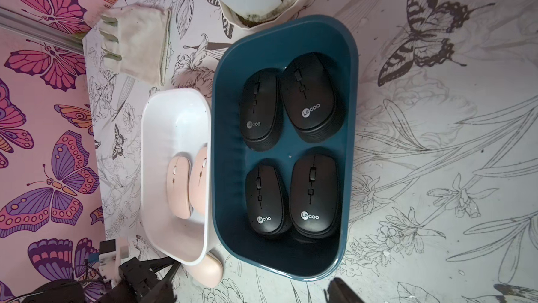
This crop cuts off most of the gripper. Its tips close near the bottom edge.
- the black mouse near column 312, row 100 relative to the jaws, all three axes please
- Approximately 67 millimetres to the right, 59 millimetres up and 173 millimetres forward.
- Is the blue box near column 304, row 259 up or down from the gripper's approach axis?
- For pointing at the blue box near column 304, row 259, the required vertical shift in the gripper's frame is down.
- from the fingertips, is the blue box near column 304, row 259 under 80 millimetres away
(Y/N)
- N
